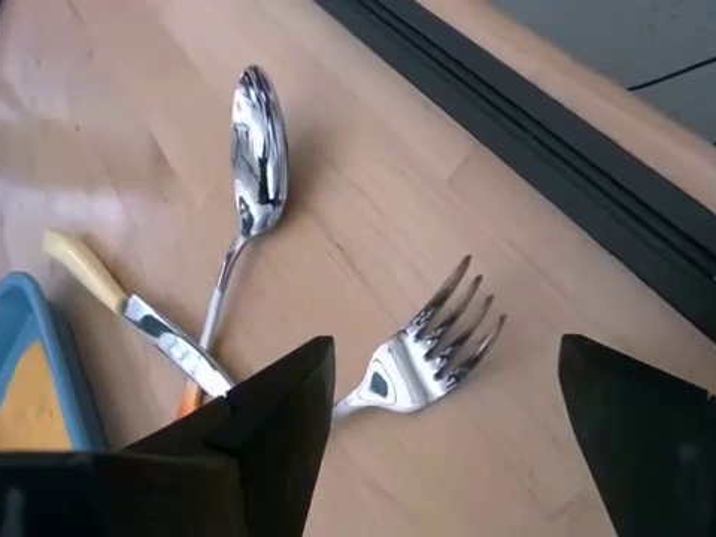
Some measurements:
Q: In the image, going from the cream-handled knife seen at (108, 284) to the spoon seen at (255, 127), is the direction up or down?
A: up
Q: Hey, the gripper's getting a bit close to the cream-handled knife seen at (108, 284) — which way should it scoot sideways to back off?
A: right
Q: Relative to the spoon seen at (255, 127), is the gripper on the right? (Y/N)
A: Y
